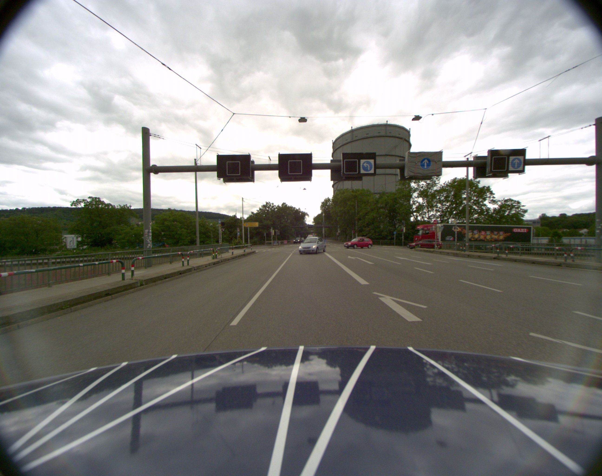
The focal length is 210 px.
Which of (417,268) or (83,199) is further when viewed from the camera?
(83,199)

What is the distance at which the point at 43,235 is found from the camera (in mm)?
43768

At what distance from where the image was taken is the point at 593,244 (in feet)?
37.8

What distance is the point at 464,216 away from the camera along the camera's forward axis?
123ft

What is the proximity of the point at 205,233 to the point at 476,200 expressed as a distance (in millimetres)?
52725

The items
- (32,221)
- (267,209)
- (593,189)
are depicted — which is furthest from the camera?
(267,209)

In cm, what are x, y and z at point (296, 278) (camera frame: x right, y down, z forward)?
(-24, 158, 885)

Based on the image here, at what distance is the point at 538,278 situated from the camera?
8.92 m

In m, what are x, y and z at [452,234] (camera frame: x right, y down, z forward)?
(23.00, -0.84, 32.32)

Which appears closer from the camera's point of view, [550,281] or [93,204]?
[550,281]

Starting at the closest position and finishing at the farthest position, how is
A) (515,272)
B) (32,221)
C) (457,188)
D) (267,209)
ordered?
(515,272) → (457,188) → (32,221) → (267,209)

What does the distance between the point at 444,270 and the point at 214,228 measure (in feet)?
141

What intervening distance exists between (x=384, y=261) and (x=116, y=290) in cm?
1413

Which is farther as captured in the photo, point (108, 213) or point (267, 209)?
point (267, 209)

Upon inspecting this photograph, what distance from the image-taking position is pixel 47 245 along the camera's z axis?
44498 millimetres

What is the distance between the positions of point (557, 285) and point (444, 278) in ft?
11.3

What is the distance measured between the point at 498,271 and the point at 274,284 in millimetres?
11195

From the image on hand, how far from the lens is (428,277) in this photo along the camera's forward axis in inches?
352

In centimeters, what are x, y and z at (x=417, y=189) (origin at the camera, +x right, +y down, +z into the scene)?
(2282, -1016, 4196)

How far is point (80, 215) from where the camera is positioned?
3982cm

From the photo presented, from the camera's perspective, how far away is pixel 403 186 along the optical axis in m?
44.6

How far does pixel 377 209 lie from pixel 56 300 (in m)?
43.9

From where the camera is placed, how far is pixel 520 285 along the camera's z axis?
7576 mm
